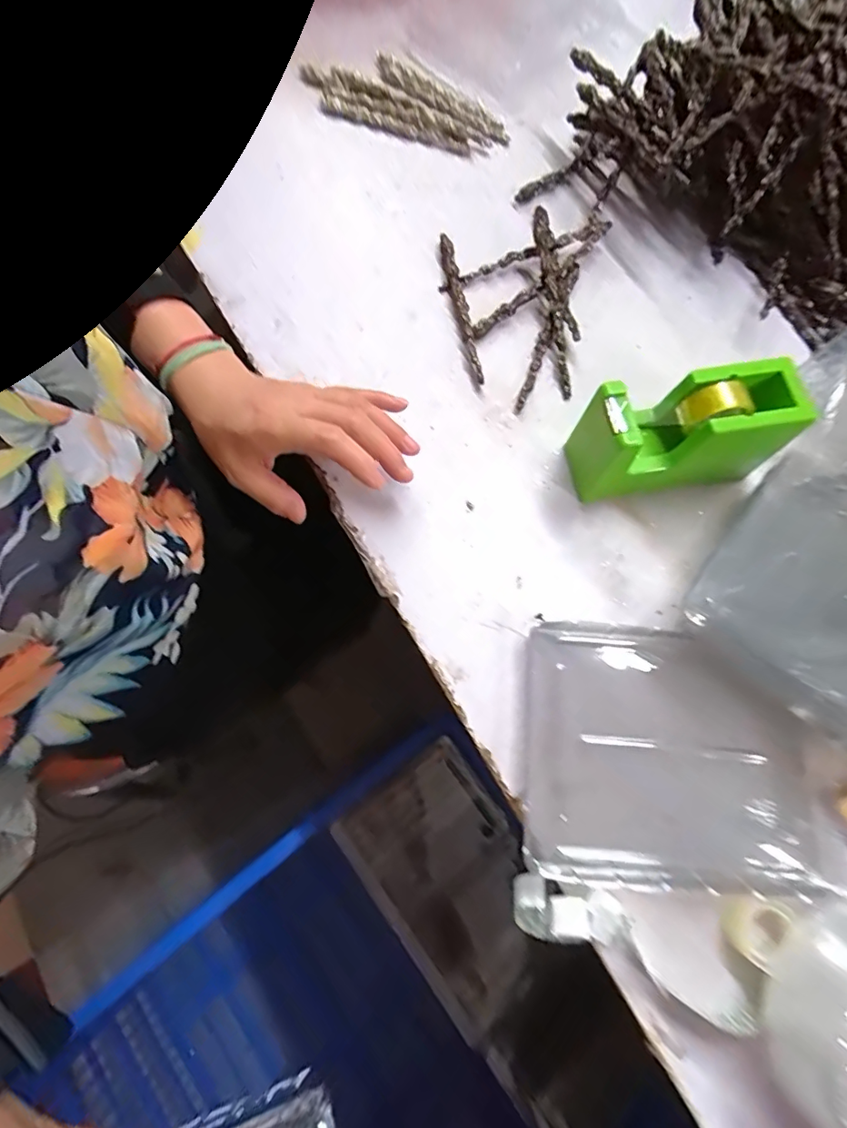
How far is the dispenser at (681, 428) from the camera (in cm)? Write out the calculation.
Edge pixels: (564, 448), (817, 409)
True size: about 17.5 cm
Size in pixels = sqrt((817 - 564)^2 + (448 - 409)^2) = 256 px
Focal length: about 510 px
Distance from the camera = focal length * true size / size in pixels = 510 * 17.5 / 256 = 34.9 cm
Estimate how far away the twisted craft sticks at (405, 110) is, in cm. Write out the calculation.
Edge pixels: (299, 68), (509, 139)
True size: about 21.3 cm
Size in pixels = sqrt((509 - 299)^2 + (139 - 68)^2) = 222 px
Distance from the camera = focal length * true size / size in pixels = 510 * 21.3 / 222 = 48.9 cm
